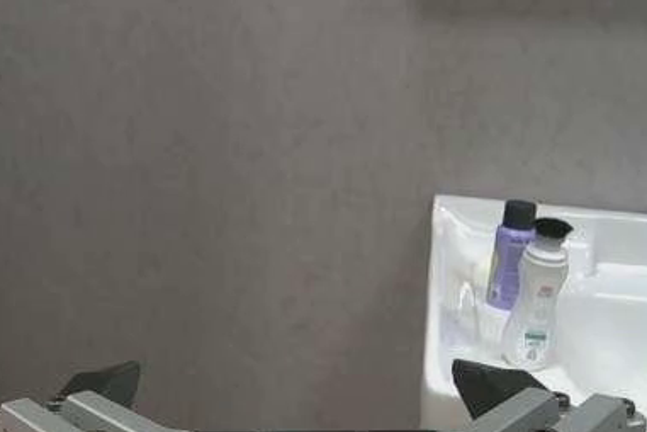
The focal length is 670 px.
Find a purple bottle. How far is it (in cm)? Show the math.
Pixel: (515, 218)
Endpoints: (494, 307), (524, 201)
Span in the image = √((524 − 494)² + (307 − 201)²) = 110 px
Actual span ≈ 12.9 cm
Distance from the camera = focal length × actual span ÷ span in the image = 670 × 12.9 ÷ 110 = 78.6 cm
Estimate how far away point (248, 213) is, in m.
1.045
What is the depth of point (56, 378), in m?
1.248
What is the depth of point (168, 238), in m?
1.095
